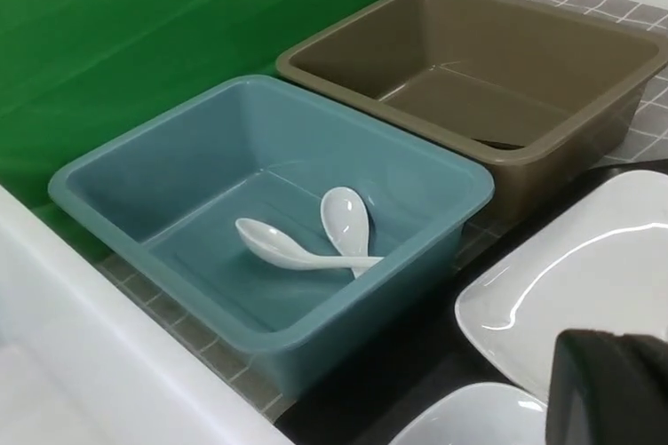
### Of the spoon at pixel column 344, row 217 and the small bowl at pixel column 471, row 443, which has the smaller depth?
The small bowl

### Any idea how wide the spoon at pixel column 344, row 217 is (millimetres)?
Roughly 40 millimetres

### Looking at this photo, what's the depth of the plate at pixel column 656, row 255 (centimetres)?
Roughly 58.7 centimetres

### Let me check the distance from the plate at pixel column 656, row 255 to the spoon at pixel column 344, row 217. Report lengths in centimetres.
Roughly 23.8 centimetres

